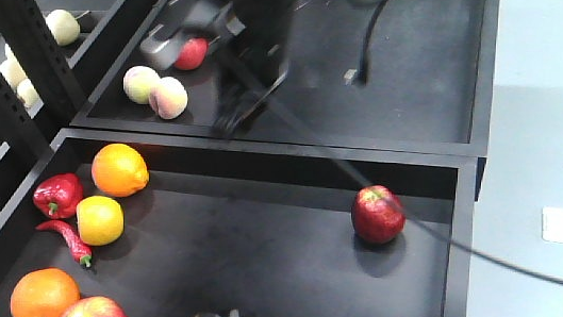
Prompt: If you faced the camera, which of your ears, left or right, would be nearer to the darker apple?
Response: left

Prompt: To slide the darker apple away from the centre of the photo, which side of it should I push, left or right?
Response: left

